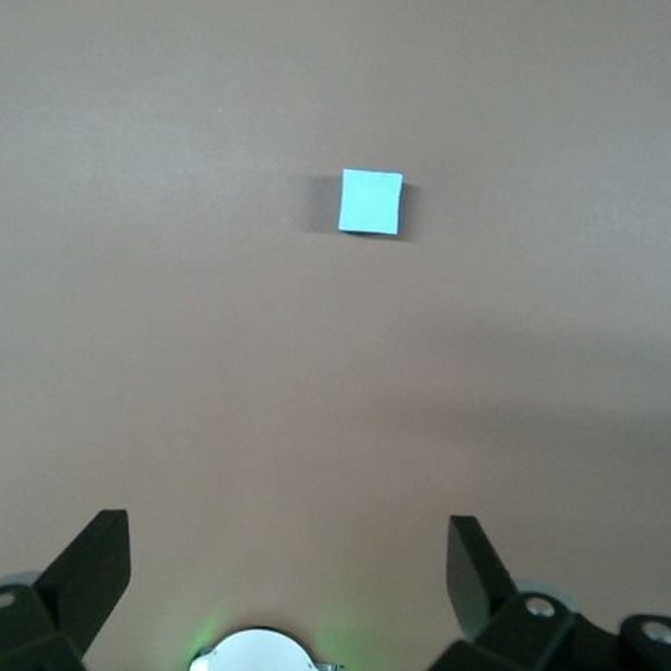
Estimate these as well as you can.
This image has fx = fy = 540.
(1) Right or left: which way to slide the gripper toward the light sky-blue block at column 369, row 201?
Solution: right
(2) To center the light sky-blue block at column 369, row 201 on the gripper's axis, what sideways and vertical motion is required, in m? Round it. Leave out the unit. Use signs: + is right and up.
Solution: (0.06, 0.17)
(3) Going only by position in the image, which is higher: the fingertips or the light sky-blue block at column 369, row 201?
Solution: the light sky-blue block at column 369, row 201
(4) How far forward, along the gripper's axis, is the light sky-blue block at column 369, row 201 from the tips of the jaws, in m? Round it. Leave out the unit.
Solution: 0.39
